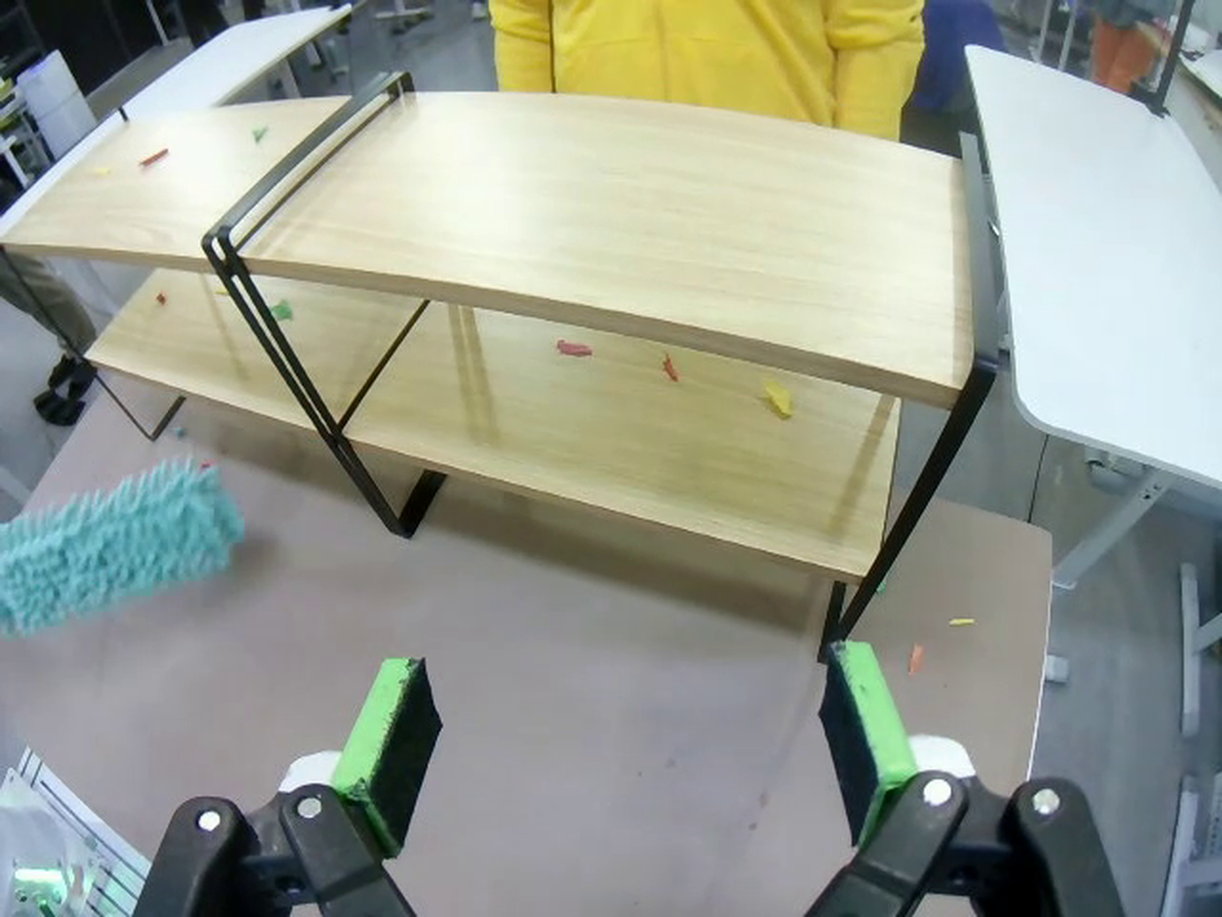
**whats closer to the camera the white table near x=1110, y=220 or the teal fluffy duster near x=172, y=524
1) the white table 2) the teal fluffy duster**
2

